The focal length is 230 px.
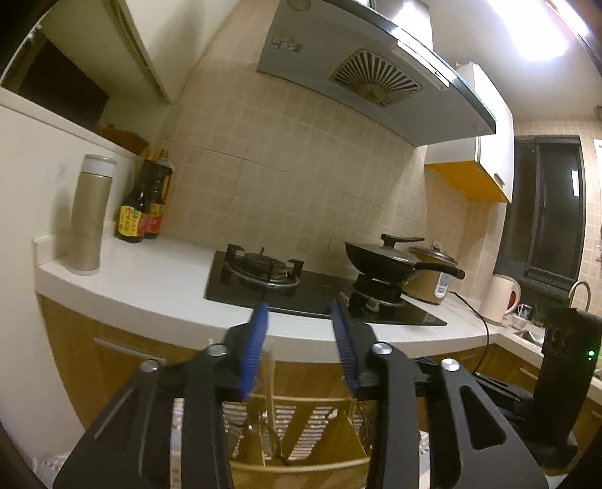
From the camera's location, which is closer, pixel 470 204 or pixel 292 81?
pixel 292 81

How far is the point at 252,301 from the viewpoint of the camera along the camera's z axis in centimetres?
45.4

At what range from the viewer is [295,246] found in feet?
3.097

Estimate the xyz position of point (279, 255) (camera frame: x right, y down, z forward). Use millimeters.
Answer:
(-85, 26, 930)

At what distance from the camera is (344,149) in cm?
91.3

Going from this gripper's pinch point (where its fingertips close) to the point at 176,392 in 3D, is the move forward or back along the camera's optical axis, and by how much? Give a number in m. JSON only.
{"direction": "back", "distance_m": 0.071}

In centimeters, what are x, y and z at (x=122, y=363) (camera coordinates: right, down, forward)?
(-35.0, 22.4, 30.9)

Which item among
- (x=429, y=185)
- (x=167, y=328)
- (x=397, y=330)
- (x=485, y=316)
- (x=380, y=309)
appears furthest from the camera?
(x=429, y=185)

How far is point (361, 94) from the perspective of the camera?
73.7cm

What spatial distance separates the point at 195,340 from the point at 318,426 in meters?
0.223

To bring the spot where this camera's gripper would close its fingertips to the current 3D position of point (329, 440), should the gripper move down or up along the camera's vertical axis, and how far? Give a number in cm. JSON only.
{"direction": "down", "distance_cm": 17.3}

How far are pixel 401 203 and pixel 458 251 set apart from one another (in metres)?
0.594

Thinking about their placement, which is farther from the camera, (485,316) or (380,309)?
(485,316)

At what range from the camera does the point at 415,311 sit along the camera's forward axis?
729 mm

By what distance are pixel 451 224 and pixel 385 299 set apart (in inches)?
32.36

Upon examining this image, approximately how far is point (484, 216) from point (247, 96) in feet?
4.712

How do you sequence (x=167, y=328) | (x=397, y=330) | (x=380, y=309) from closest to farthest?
(x=167, y=328) → (x=397, y=330) → (x=380, y=309)

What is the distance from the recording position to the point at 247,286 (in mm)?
541

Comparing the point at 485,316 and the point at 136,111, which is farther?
the point at 485,316

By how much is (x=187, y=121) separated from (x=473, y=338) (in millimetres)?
1295

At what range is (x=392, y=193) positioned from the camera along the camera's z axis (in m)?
1.029

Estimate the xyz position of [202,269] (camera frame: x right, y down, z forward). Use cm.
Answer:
(-25.0, 5.1, 55.0)

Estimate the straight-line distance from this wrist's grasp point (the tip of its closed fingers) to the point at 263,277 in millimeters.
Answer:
488

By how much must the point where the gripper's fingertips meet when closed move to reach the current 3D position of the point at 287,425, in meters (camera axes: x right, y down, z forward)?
(-0.012, 0.135, 0.043)

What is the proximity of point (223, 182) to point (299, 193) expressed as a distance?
0.978 feet

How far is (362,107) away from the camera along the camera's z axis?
0.841 meters

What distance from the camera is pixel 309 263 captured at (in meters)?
0.979
